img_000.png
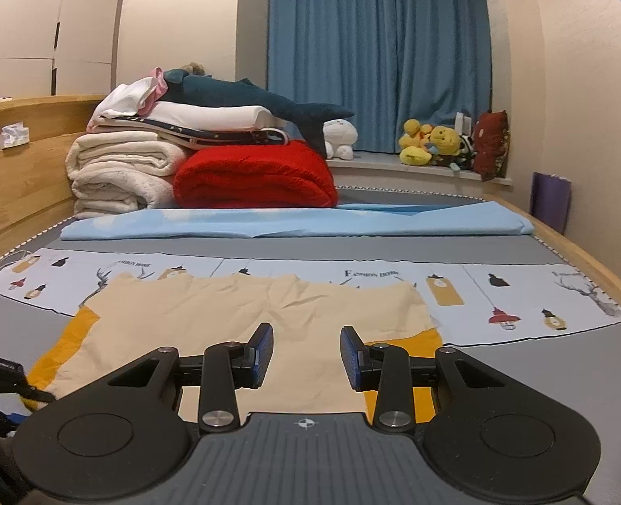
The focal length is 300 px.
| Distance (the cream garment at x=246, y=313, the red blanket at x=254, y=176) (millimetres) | 621 |
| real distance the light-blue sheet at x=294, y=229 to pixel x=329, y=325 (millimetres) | 511 |
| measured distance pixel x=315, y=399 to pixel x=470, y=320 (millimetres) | 344 |
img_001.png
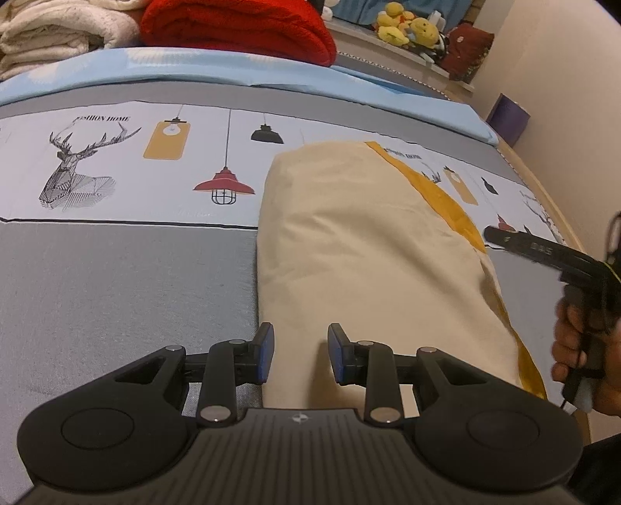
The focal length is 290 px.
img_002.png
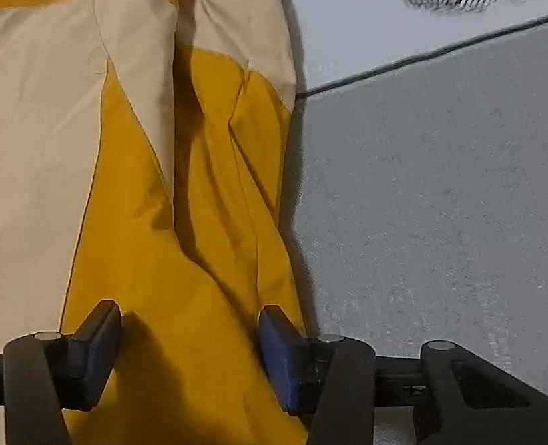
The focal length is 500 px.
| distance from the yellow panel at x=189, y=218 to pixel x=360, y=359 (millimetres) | 108 |
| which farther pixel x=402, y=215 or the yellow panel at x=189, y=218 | pixel x=402, y=215 |
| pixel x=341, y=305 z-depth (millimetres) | 207 |
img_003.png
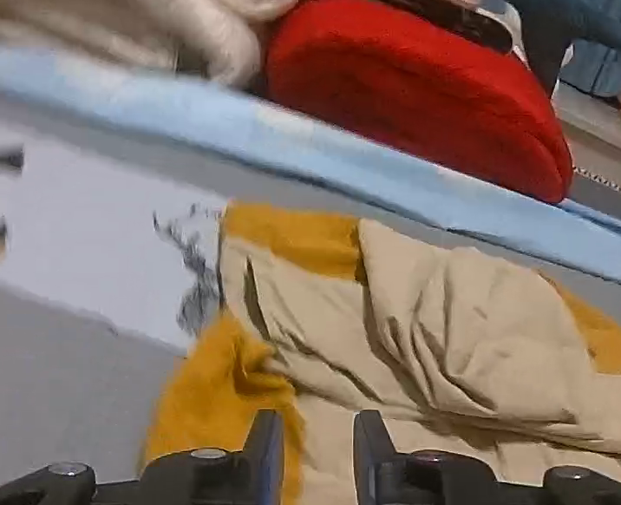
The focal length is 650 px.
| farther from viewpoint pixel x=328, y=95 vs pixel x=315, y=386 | pixel x=328, y=95 |
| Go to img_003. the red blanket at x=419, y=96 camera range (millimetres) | 1035 |
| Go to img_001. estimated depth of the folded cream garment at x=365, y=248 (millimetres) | 205 |
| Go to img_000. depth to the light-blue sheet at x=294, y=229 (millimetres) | 906 |
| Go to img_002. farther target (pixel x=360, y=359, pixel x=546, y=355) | pixel x=546, y=355 |
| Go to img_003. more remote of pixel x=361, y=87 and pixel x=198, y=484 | pixel x=361, y=87 |
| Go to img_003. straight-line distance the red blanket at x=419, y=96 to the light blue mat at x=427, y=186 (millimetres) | 149 |
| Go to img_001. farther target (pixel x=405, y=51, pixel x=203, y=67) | pixel x=405, y=51 |
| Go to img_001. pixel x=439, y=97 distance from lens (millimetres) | 1135 |
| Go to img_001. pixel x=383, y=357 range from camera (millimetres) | 94 |
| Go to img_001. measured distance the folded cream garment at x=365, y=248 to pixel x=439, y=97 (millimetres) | 1356 |
